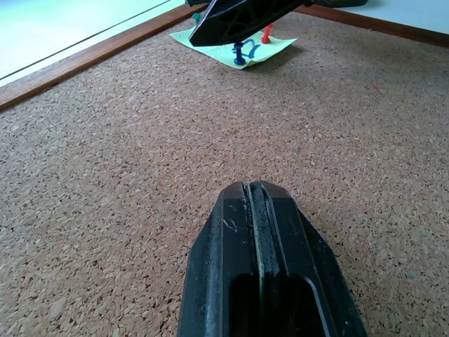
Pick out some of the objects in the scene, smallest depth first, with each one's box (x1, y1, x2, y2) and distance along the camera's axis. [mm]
1. blue push pin: [234, 42, 246, 66]; 178 mm
2. yellow-green sticky note: [170, 27, 296, 70]; 191 mm
3. red push pin: [261, 23, 274, 44]; 198 mm

